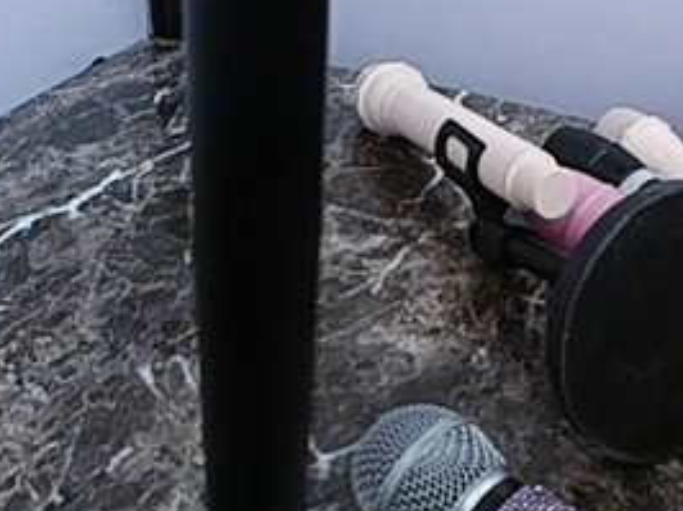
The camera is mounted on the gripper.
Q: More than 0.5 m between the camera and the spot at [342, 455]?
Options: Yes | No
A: No
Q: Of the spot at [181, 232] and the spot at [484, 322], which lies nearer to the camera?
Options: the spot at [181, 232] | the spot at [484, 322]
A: the spot at [484, 322]
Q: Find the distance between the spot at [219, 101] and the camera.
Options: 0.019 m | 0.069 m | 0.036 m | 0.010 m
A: 0.069 m
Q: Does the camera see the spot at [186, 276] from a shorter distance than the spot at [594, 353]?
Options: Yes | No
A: No
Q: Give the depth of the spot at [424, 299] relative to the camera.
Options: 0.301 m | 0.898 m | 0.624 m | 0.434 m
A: 0.434 m
